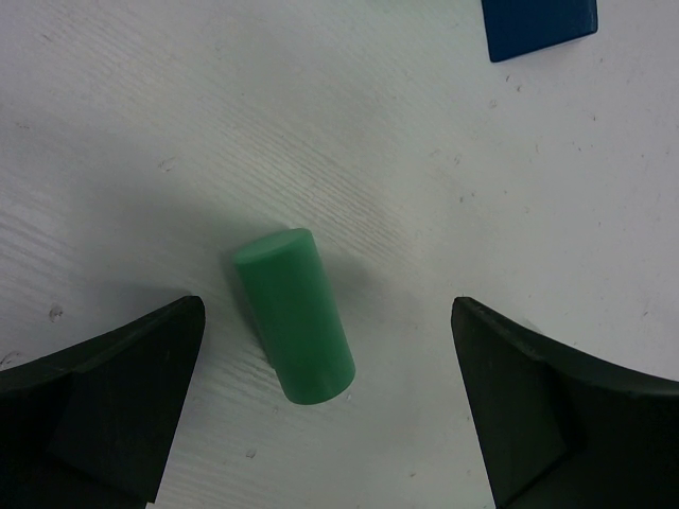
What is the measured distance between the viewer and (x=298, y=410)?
173mm

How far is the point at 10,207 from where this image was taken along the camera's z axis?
12.4 cm

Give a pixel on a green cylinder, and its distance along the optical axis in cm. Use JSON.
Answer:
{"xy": [292, 319], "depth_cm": 13.7}

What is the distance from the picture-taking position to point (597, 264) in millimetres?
229

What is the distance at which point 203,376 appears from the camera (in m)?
0.15

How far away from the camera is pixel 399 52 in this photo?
163 millimetres

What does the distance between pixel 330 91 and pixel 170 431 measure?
12.8 centimetres

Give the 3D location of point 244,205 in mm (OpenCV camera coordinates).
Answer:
(-37, -19, 150)

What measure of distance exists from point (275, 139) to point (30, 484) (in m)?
0.12

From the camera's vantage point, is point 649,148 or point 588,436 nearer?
point 588,436

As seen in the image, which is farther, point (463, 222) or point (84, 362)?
point (463, 222)

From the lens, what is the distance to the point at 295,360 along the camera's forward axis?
0.14 metres

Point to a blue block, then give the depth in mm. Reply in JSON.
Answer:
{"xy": [536, 25], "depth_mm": 170}

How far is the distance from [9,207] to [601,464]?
0.16 meters

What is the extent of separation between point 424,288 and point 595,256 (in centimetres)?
11.1

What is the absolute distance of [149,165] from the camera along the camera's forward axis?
0.14m

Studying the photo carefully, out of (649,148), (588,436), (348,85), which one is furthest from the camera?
(649,148)

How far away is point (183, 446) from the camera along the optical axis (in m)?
0.16

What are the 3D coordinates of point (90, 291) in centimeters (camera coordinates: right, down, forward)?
(-8.5, 1.1, 13.6)
